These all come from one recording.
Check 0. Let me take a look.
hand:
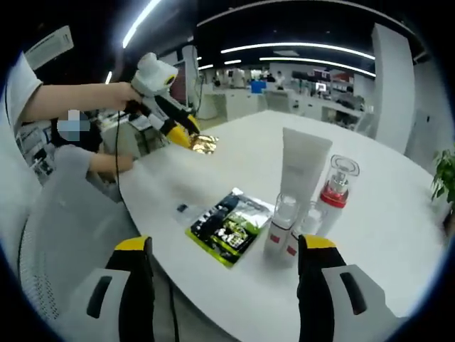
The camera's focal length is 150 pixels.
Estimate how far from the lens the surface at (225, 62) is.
432 cm
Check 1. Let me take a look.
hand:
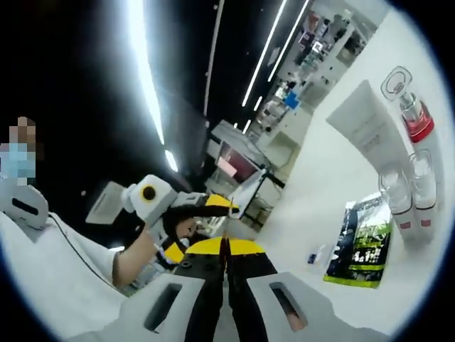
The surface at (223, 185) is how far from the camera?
536 cm
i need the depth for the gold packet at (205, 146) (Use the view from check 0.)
30 cm
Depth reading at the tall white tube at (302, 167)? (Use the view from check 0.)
16 cm
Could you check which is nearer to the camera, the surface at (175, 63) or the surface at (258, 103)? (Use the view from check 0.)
the surface at (175, 63)
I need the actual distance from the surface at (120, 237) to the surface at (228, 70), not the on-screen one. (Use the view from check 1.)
596 cm
